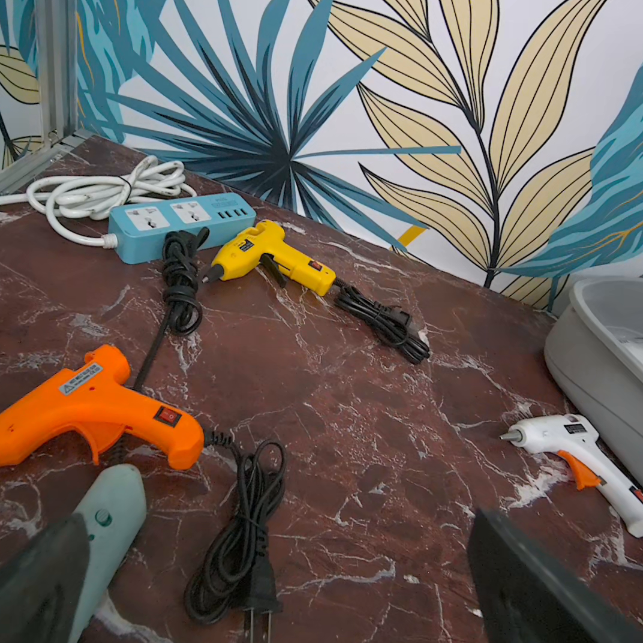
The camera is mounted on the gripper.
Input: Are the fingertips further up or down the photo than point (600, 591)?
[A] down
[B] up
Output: B
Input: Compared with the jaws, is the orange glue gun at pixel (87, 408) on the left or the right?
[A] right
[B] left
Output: B
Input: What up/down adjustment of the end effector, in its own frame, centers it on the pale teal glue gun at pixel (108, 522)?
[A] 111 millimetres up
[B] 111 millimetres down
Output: B
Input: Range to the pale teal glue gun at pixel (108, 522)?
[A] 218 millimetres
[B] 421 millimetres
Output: A
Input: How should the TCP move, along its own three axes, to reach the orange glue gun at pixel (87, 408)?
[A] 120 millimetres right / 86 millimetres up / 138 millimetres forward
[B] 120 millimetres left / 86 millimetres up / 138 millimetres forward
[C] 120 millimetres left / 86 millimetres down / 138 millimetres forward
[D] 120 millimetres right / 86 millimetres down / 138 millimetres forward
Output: C
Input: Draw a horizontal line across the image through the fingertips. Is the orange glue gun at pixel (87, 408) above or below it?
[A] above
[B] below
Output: A
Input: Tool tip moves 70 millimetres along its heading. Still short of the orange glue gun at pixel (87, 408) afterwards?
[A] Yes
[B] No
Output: A
